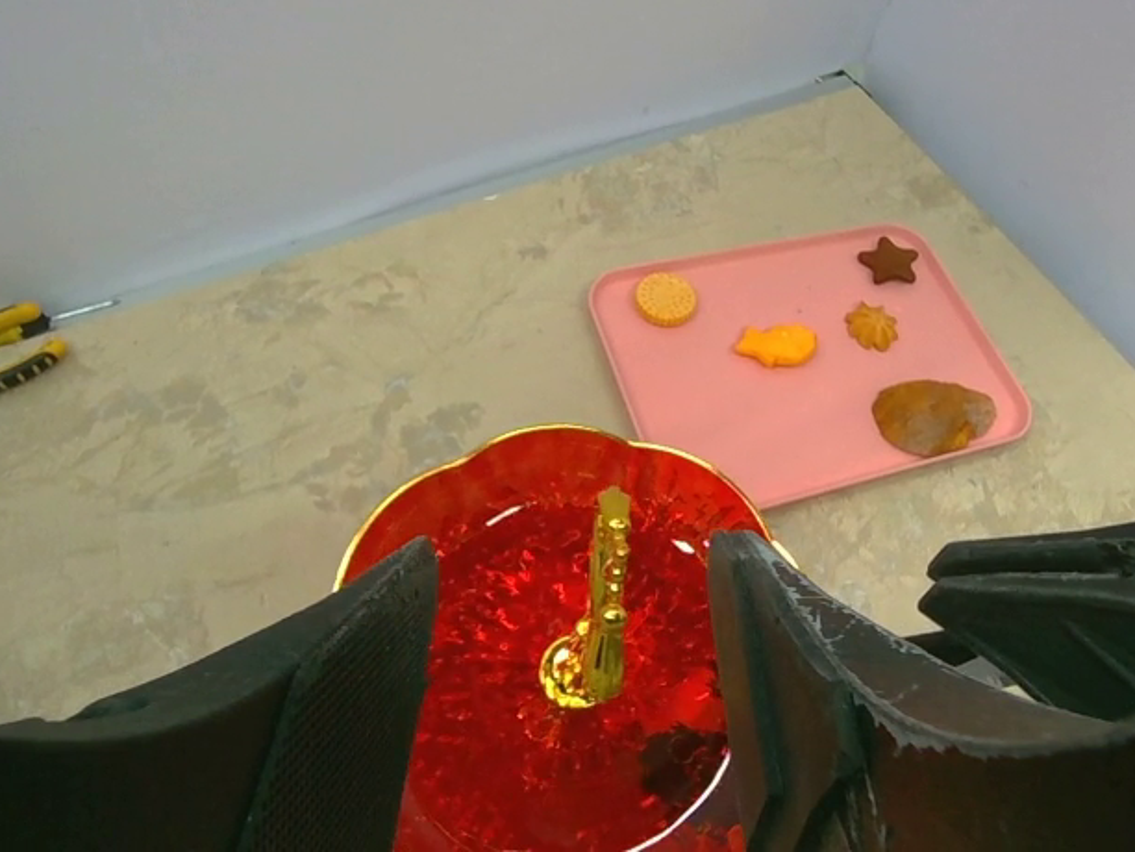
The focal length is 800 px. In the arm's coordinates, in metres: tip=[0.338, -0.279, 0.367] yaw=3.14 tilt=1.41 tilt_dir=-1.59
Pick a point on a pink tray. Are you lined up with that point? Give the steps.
Pink tray: pixel (776, 425)
Going straight down, the gripper lands at: (531, 801)
Gap right in the picture ≈ 0.161 m
Gap up in the picture ≈ 0.251 m
Picture right, in the arm's axes = (cos(yaw), sin(yaw)) = (cos(3.14), sin(3.14)) = (-1.000, 0.002)
Picture up, in the arm's axes = (-sin(yaw), cos(yaw)) = (-0.002, -1.000)
Move = gap right × picture right + gap up × picture up = 0.161 × (-1.000, 0.002) + 0.251 × (-0.002, -1.000) = (-0.162, -0.251) m
Goal = tip + move = (0.338, -0.279) + (-0.162, -0.251) = (0.176, -0.530) m
Length of the move = √((-0.162)² + (-0.251)²) = 0.299 m
Lined up (within 0.02 m)? 0.299 ≥ 0.02, so no
